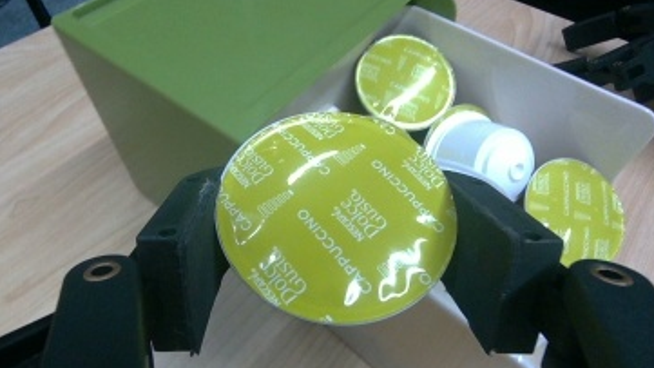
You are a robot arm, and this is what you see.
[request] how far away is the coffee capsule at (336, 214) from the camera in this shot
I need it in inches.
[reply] That's 3.0 inches.
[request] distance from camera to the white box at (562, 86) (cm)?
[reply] Approximately 18.1 centimeters.
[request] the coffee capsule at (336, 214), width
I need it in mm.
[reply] Just about 50 millimeters.
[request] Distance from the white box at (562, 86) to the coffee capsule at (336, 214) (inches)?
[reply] Straight line: 6.5 inches.
